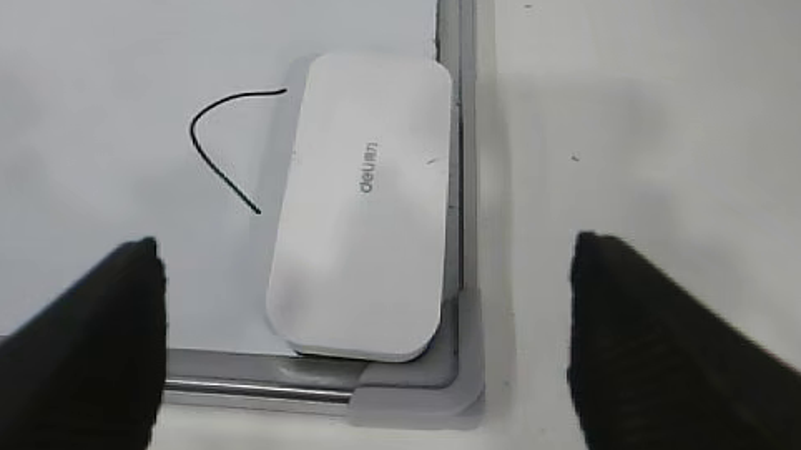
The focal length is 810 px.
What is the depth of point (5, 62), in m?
0.376
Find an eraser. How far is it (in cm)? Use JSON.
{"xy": [361, 225], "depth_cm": 29.6}
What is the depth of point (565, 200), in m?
0.348
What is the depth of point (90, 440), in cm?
9.0
